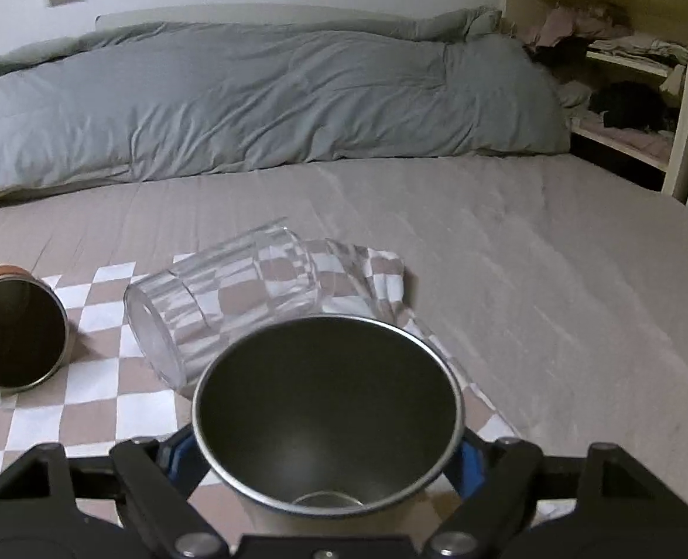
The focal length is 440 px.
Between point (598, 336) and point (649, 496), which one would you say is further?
point (598, 336)

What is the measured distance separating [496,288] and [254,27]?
1007 mm

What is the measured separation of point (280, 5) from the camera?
1.132m

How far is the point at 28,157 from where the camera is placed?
28.74 inches

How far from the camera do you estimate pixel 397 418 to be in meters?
0.141

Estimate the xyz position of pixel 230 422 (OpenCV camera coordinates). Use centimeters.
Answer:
(-3.5, 4.4, 12.6)

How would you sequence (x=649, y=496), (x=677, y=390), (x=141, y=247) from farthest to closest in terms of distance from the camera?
1. (x=141, y=247)
2. (x=677, y=390)
3. (x=649, y=496)

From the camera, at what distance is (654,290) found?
0.554 meters

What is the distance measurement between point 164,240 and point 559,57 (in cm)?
138.8

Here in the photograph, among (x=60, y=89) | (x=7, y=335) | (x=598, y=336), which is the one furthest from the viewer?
(x=60, y=89)

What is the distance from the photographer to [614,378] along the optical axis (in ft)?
1.299

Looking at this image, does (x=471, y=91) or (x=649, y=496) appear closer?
(x=649, y=496)

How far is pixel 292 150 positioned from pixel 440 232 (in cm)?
44.0

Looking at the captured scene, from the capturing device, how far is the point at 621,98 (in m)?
1.185

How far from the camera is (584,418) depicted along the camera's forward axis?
0.351 metres

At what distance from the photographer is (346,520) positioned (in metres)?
0.093

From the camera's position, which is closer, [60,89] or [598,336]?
[598,336]

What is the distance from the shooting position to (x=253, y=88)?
95.5 centimetres

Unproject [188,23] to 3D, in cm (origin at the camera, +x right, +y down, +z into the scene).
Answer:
(-43.6, -75.0, 104.8)

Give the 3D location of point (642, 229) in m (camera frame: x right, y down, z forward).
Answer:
(0.626, -0.116, 0.759)

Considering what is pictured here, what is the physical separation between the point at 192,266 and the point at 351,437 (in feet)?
0.532

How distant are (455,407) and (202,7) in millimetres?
1342

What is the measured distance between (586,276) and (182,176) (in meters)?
0.806
